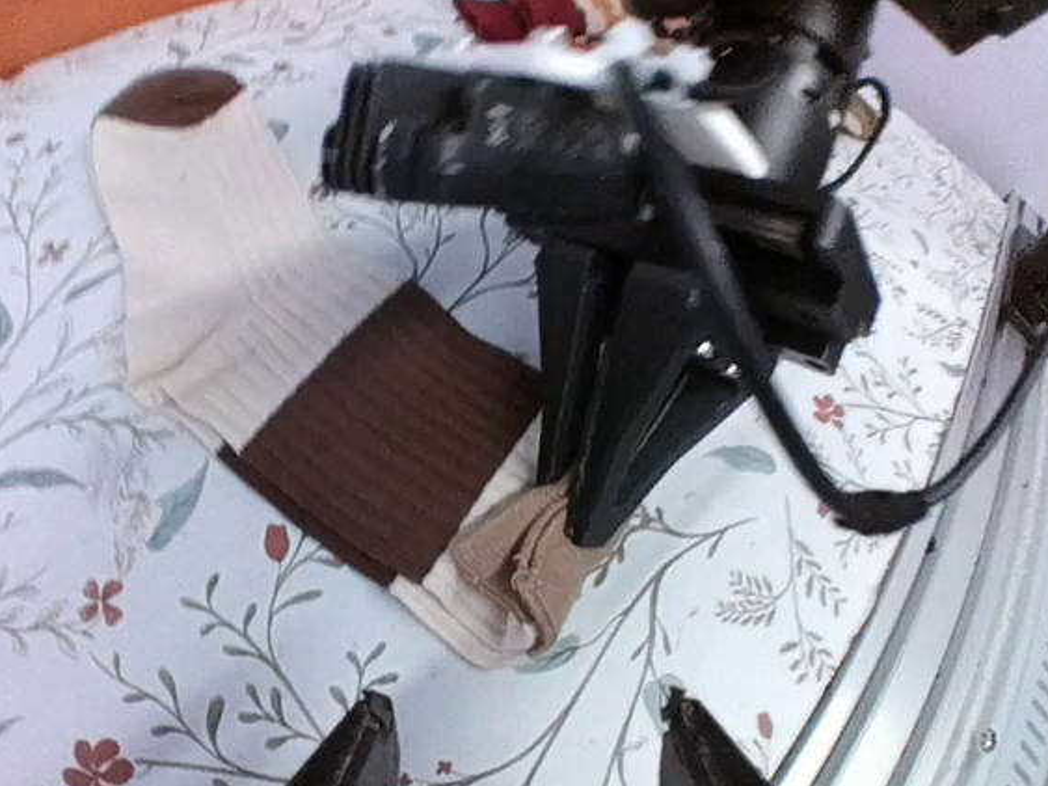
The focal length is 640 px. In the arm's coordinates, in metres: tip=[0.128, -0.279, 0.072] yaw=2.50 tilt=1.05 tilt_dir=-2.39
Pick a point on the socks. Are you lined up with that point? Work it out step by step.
Socks: at (216, 284)
Going straight down, the gripper lands at: (455, 743)
Offset right in the picture ≈ -0.094 m
Offset up in the picture ≈ 0.141 m
Picture right, in the arm's axes = (cos(yaw), sin(yaw)) = (cos(2.50), sin(2.50)) = (-0.801, 0.598)
Picture up, in the arm's axes = (-sin(yaw), cos(yaw)) = (-0.598, -0.801)
Move = offset right * picture right + offset up * picture up = -0.094 * (-0.801, 0.598) + 0.141 * (-0.598, -0.801) = (-0.009, -0.169) m
Target = tip + move = (0.128, -0.279) + (-0.009, -0.169) = (0.119, -0.448) m
Distance to move = sqrt((-0.009)^2 + (-0.169)^2) = 0.169 m
Lined up (within 0.02 m)? 0.169 >= 0.02, so no
